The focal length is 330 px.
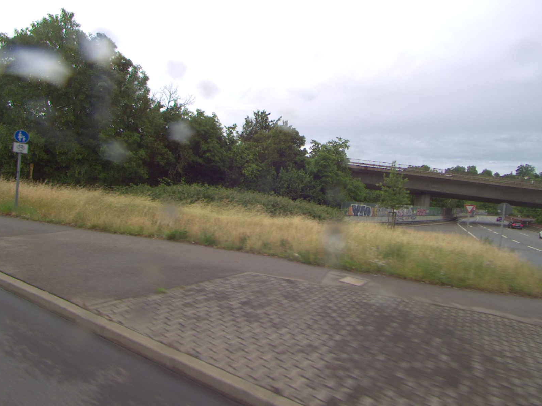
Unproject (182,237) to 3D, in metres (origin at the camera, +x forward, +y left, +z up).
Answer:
(10.18, 2.69, -1.02)

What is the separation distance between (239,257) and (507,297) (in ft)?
21.9

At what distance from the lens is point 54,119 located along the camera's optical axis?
23.2m

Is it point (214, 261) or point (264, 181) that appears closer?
point (214, 261)

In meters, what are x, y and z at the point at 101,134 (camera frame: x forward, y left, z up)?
(23.12, 11.62, 4.51)

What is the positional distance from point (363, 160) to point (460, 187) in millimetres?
22742

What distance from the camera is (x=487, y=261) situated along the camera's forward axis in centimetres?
958

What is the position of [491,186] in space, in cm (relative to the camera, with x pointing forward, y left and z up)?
(6930, -4599, 328)

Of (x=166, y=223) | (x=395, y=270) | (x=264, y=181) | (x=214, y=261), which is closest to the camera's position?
(x=214, y=261)

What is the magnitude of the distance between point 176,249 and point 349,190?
36.4 m

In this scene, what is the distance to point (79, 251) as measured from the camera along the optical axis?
6.65 metres

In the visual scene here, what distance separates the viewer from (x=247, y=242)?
9839 mm

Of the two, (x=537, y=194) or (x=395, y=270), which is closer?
(x=395, y=270)

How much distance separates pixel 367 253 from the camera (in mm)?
9561

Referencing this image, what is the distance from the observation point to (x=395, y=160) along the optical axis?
26922 millimetres

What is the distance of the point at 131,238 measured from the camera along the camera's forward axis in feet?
30.1

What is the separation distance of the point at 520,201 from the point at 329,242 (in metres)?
79.8

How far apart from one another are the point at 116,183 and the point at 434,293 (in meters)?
23.4

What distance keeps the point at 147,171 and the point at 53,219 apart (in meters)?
14.6

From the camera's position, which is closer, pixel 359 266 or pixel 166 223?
pixel 359 266

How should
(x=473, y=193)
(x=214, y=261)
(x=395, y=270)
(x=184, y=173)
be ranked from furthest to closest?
1. (x=473, y=193)
2. (x=184, y=173)
3. (x=395, y=270)
4. (x=214, y=261)

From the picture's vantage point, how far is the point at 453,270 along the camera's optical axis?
885 centimetres

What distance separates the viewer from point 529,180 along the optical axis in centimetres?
6690
